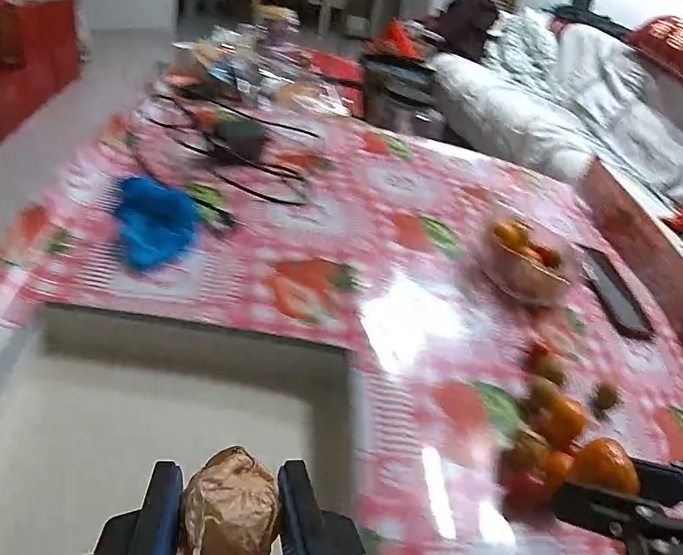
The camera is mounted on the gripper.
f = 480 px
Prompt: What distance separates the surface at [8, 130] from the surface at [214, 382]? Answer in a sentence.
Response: Measured point to point, the surface at [8, 130] and the surface at [214, 382] are 2.128 m apart.

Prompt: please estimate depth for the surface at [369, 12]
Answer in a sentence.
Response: Relative to the camera, the surface at [369, 12] sits at a depth of 5.240 m.

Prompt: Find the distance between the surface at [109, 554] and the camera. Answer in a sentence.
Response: Measured from the camera, the surface at [109, 554] is 0.068 m away.

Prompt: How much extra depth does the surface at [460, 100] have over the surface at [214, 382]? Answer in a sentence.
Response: The depth of the surface at [460, 100] exceeds that of the surface at [214, 382] by 1.854 m.

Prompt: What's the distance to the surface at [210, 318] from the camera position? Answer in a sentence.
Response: The camera sees the surface at [210, 318] at a depth of 0.334 m.

